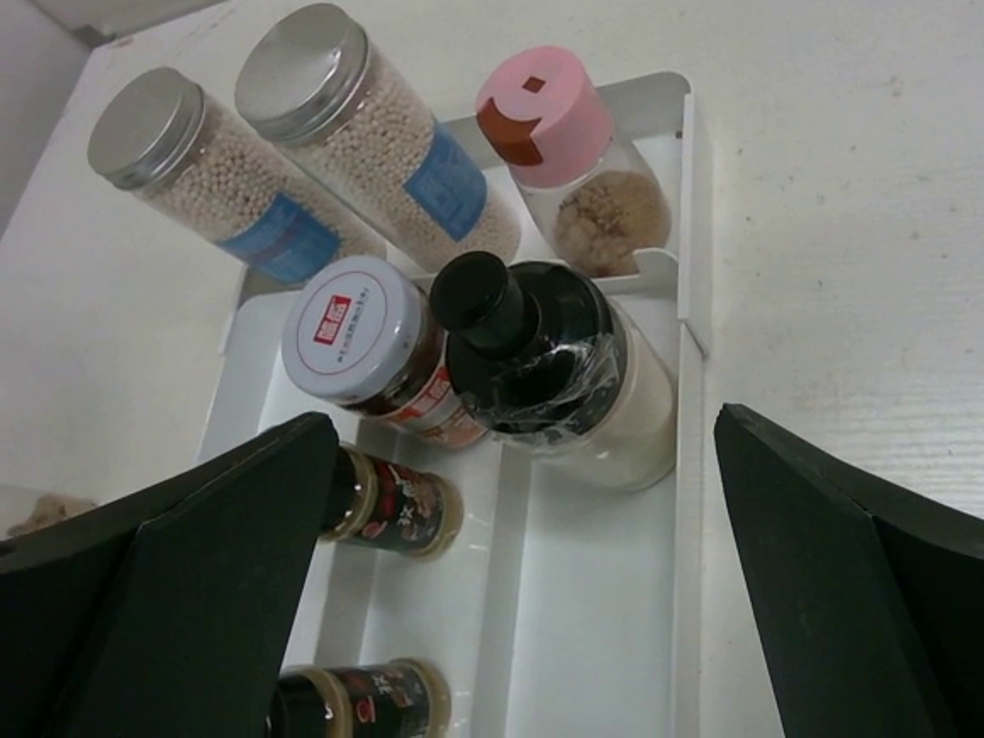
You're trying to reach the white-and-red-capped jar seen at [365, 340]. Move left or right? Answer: left
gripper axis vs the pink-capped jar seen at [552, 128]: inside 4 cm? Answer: yes
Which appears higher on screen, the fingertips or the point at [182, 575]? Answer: the fingertips
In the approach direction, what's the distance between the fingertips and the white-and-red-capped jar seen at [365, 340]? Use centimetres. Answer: 8.3
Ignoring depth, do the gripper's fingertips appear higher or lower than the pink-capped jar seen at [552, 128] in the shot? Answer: lower
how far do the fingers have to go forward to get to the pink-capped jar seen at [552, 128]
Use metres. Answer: 0.138
